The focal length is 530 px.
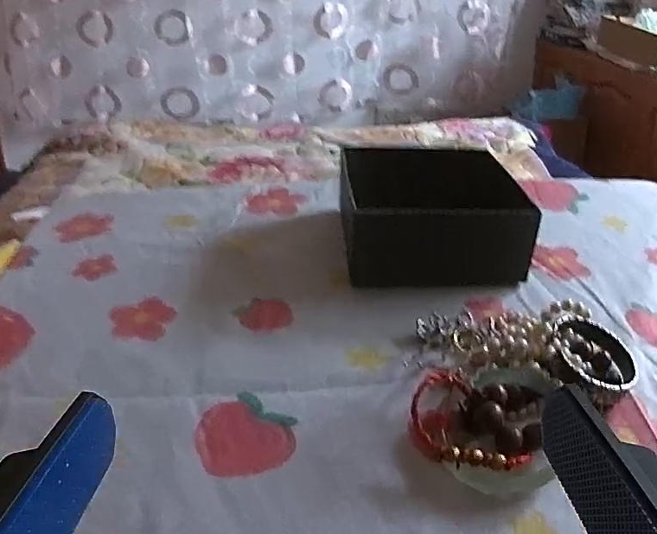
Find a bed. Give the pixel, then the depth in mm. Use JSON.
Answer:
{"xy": [245, 521], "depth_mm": 205}

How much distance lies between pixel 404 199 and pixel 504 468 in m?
0.268

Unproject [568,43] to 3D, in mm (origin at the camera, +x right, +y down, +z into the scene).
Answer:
(1037, -952, 1977)

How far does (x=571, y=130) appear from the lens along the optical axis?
1.892m

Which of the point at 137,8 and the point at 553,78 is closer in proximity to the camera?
the point at 137,8

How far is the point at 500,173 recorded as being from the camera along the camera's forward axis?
1.327 ft

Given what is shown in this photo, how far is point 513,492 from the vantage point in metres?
0.217

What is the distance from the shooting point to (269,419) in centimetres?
25.6

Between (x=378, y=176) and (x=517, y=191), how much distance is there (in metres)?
0.119

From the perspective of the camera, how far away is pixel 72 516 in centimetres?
8.5

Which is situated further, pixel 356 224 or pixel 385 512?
pixel 356 224

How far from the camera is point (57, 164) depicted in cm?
116.9

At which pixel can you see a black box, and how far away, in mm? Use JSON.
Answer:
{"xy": [439, 219], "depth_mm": 328}

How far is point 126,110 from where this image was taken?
205.1 cm

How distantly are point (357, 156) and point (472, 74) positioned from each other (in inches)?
77.93

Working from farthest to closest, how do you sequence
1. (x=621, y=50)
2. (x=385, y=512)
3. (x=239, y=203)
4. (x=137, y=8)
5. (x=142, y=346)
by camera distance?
(x=137, y=8) → (x=621, y=50) → (x=239, y=203) → (x=142, y=346) → (x=385, y=512)

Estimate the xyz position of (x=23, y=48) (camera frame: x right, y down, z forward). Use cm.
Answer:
(-127.5, -89.5, 181.5)

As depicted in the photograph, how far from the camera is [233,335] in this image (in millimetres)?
312

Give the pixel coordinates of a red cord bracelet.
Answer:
(430, 417)

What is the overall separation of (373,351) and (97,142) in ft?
3.969
